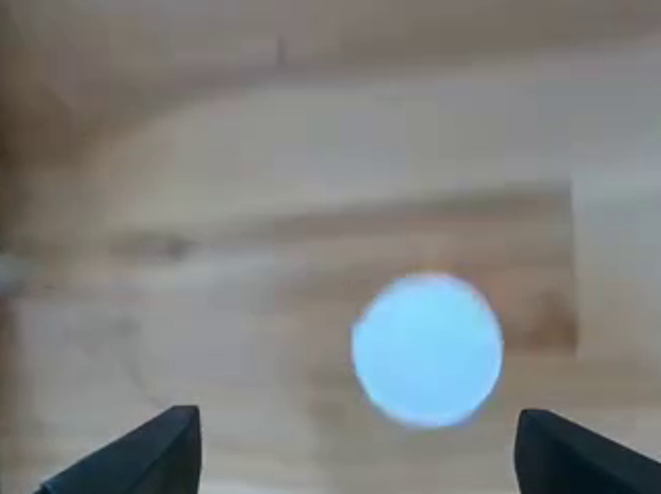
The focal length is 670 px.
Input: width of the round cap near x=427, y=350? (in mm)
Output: 27 mm
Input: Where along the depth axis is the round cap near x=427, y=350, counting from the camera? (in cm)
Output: 12.0 cm
